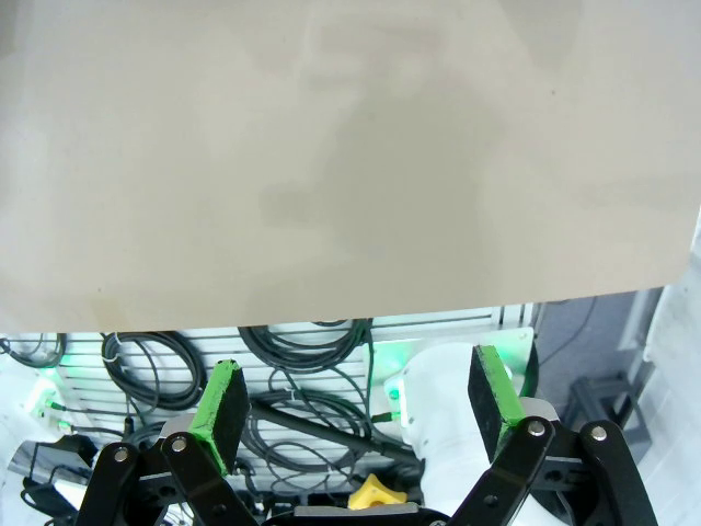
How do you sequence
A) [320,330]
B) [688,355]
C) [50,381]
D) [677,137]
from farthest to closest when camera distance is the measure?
1. [688,355]
2. [50,381]
3. [320,330]
4. [677,137]

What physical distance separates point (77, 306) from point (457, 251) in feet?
1.232

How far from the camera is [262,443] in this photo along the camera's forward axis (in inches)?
25.88

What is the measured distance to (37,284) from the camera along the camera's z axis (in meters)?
0.334

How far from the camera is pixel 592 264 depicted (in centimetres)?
30.9

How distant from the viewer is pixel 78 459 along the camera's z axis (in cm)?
66.7

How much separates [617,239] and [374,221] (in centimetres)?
21.7

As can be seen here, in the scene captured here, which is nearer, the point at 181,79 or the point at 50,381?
the point at 181,79

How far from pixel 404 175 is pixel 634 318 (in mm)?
1671

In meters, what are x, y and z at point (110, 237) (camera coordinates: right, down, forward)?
(-0.213, -0.031, 0.306)

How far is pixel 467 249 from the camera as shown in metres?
0.304

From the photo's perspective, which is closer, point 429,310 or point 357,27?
point 357,27

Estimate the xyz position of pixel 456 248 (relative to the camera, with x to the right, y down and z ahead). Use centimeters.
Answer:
(8.2, -1.9, 30.5)

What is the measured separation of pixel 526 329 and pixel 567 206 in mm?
276

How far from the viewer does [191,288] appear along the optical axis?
13.00 inches

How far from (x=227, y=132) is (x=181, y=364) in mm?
430

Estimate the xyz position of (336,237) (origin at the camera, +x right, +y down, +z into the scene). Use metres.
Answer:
(-0.011, -0.027, 0.303)

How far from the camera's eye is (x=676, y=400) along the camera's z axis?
4.107 ft

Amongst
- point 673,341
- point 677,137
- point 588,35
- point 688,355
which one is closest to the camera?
point 588,35

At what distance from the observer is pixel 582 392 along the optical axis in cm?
153.2

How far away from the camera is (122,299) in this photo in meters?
0.339

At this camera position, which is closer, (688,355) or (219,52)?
(219,52)

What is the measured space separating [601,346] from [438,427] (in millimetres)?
1475
